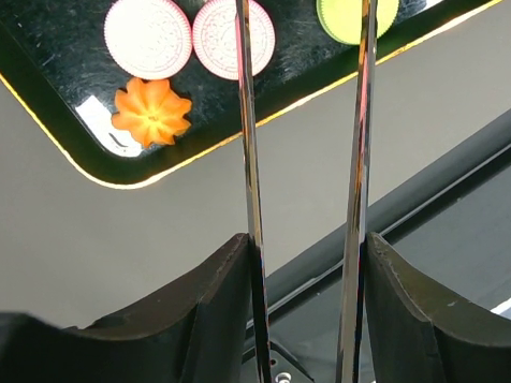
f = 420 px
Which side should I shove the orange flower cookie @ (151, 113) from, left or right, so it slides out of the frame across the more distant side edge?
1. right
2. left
2
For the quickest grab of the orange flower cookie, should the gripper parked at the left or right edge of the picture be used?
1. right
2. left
2
